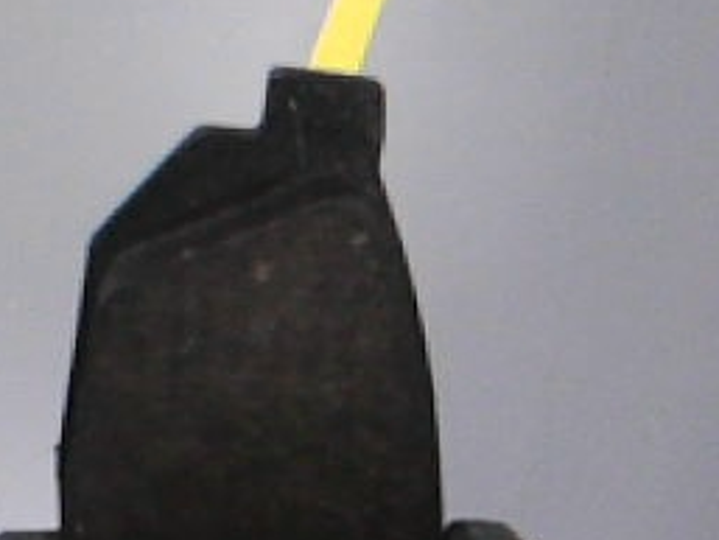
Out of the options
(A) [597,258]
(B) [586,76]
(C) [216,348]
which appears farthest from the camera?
(B) [586,76]

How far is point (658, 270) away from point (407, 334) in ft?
3.303

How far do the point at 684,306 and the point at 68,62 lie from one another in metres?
0.606

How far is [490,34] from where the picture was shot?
1321 millimetres

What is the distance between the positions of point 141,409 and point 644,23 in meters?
1.263

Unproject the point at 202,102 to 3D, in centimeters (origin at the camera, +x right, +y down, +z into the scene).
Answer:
(-14.8, -15.8, 129.9)

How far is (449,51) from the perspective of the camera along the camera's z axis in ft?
4.324

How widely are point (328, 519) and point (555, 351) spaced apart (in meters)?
0.966

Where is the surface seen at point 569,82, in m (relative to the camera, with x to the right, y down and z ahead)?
(0.182, -0.164, 1.234)

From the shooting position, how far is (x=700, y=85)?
1248 millimetres

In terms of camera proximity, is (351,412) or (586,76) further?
(586,76)

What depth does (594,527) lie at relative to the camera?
1.071 m

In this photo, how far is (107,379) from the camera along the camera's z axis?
117mm

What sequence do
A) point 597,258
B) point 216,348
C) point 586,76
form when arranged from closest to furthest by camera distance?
point 216,348 < point 597,258 < point 586,76

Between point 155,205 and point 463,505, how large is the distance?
3.512 feet

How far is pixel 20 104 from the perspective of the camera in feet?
4.018

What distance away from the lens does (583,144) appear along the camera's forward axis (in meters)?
1.169

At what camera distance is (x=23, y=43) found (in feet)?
4.322

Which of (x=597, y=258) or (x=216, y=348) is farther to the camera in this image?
(x=597, y=258)

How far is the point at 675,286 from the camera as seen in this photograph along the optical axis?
1101 mm

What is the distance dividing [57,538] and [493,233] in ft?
3.360

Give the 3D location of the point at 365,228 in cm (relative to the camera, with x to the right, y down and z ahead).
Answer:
(0.0, -0.4, 12.1)
